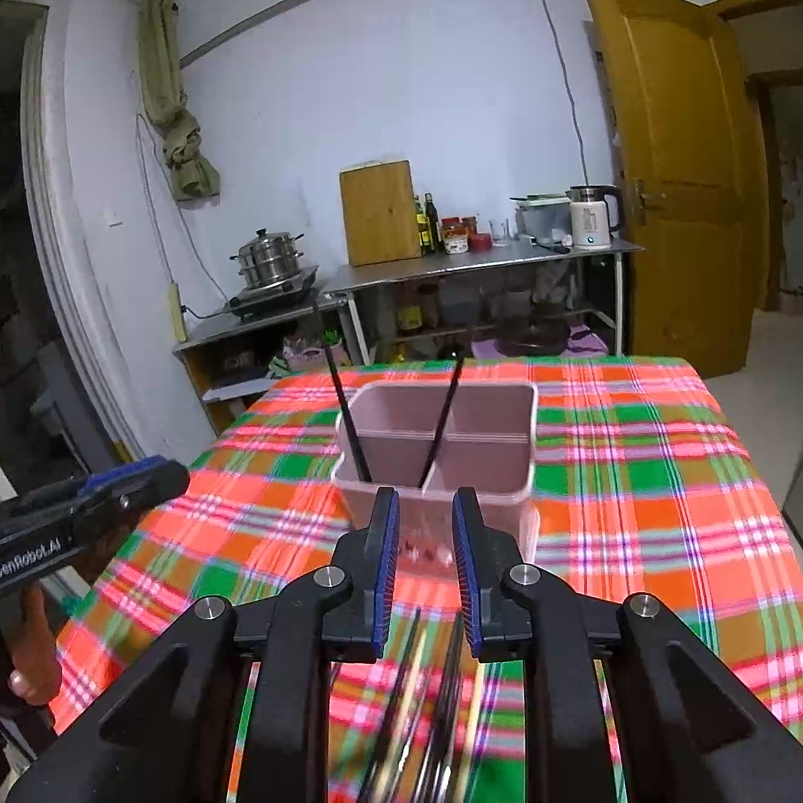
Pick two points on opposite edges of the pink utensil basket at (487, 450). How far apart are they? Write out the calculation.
Physical size ≈ 16.3 cm
Edges: (433, 384), (435, 576)
Apparent size = sqrt((435 - 433)^2 + (576 - 384)^2) = 192 px
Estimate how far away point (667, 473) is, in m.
0.345
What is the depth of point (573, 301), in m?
1.608
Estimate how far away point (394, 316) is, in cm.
168.8
